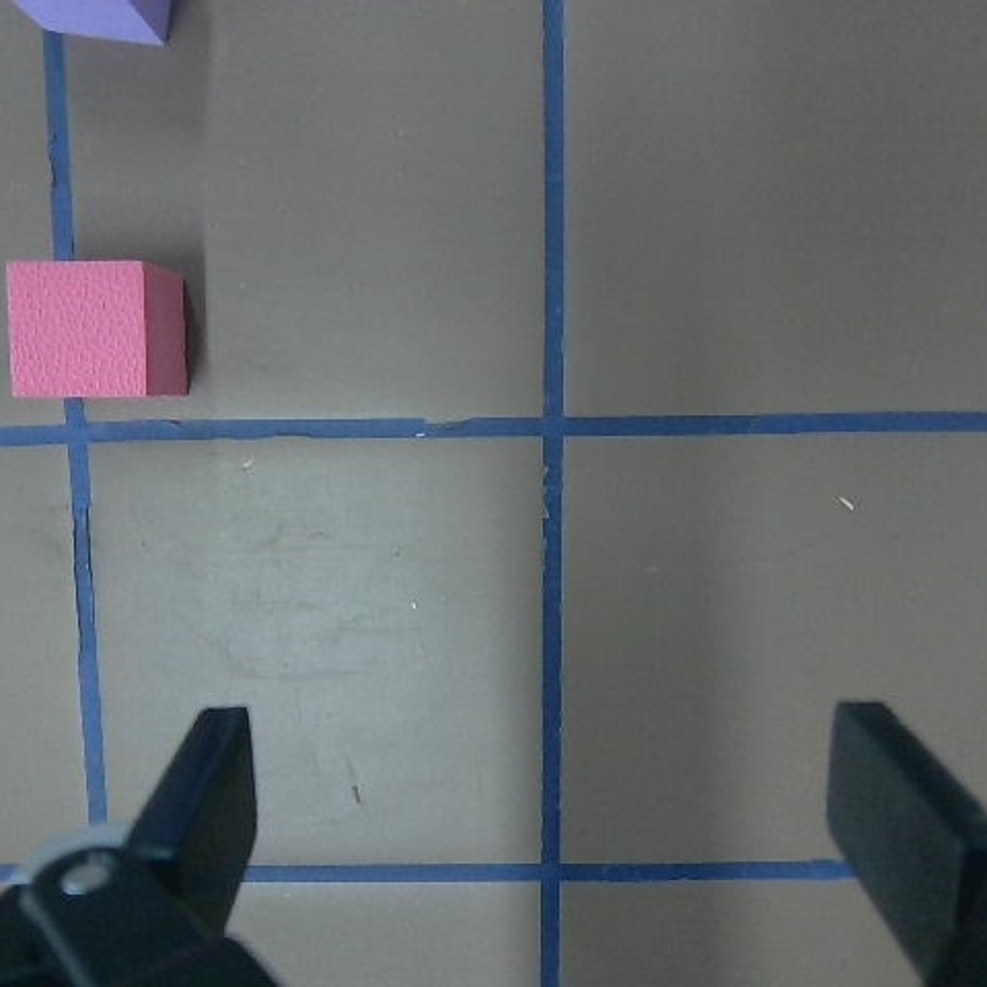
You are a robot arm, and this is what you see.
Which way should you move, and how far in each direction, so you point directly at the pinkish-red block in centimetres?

18.2 centimetres to the left, 5.4 centimetres up

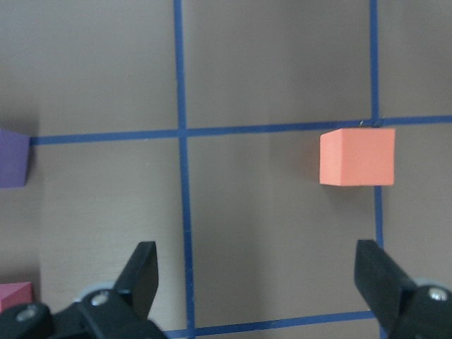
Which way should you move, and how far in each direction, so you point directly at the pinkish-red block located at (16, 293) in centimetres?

24.7 centimetres to the left, 13.4 centimetres down

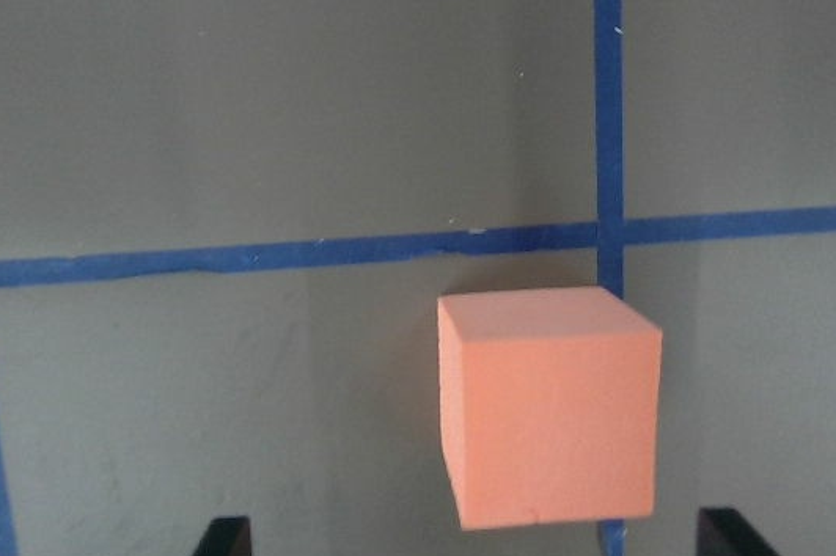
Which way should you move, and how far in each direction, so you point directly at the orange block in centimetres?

2.8 centimetres to the right, 2.0 centimetres up

